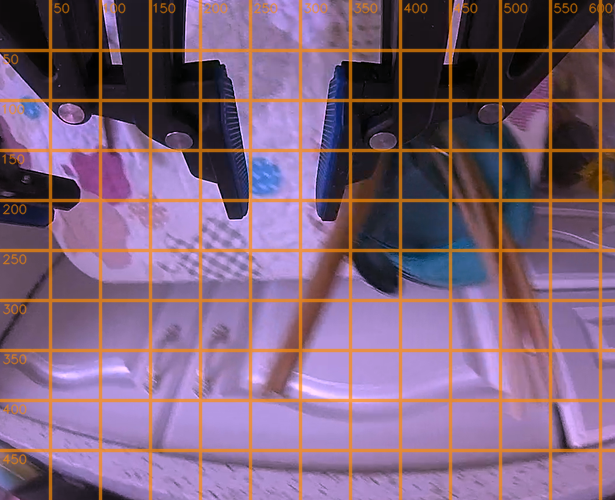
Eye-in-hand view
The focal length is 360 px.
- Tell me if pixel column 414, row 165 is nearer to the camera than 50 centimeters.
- Yes.
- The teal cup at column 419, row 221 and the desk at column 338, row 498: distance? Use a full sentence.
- The Euclidean distance from the teal cup at column 419, row 221 to the desk at column 338, row 498 measures 23.5 centimeters.
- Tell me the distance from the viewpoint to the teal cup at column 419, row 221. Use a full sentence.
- From the viewpoint of this photo, the teal cup at column 419, row 221 is 24.4 centimeters away.
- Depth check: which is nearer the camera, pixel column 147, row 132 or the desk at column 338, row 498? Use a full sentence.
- Comparing pixel column 147, row 132 and the desk at column 338, row 498, the smaller distance from the camera belongs to pixel column 147, row 132.
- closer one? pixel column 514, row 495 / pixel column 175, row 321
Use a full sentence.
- In the depth comparison of pixel column 514, row 495 and pixel column 175, row 321, the closer one is pixel column 514, row 495.
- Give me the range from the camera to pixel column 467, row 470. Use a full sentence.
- The camera sees pixel column 467, row 470 at a depth of 25.1 centimeters.
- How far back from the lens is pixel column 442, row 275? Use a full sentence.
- From the viewpoint of this photo, pixel column 442, row 275 is 22.5 centimeters away.
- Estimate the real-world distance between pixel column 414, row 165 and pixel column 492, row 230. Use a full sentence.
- The straight-line distance between pixel column 414, row 165 and pixel column 492, row 230 is 6.5 centimeters.
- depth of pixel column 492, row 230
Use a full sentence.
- The range from the camera to pixel column 492, row 230 is 20.4 centimeters.
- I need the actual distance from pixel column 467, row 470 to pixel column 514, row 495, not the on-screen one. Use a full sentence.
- distance from pixel column 467, row 470 to pixel column 514, row 495 is roughly 5.4 centimeters
